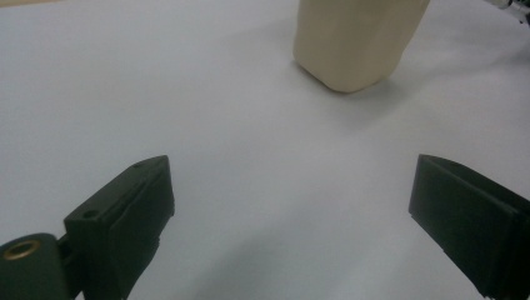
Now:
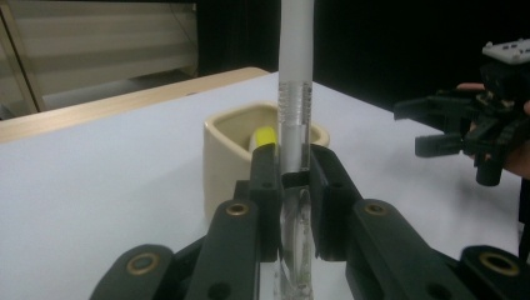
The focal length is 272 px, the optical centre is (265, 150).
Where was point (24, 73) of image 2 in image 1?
out of view
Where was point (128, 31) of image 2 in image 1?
out of view
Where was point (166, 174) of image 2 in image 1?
[252, 30]
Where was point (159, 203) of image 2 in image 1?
[247, 49]
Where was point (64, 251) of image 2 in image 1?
[171, 71]
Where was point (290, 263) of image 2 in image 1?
moved
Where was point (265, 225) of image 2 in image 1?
on the gripper
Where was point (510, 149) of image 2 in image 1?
out of view
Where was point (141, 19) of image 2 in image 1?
out of view
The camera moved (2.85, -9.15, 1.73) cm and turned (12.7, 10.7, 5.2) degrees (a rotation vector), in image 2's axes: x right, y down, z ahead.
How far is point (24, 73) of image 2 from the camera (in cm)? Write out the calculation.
Match in image 1: out of view, so can't triangulate
Estimated depth ≈ 116.1 cm
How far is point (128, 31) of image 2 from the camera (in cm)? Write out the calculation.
Match in image 1: out of view, so can't triangulate
Estimated depth ≈ 144.2 cm
